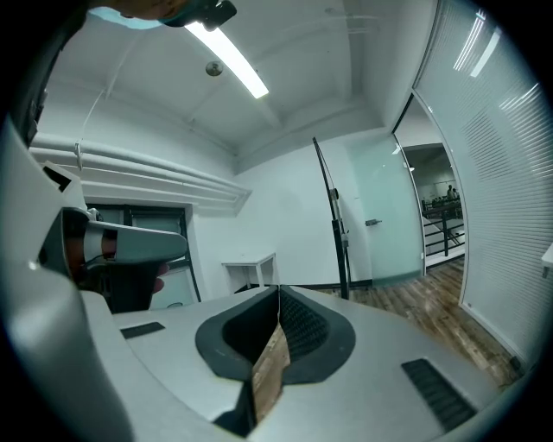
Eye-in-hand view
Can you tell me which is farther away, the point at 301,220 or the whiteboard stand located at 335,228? The point at 301,220.
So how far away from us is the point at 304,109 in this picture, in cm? 223 cm.
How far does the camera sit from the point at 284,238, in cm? 237 cm.
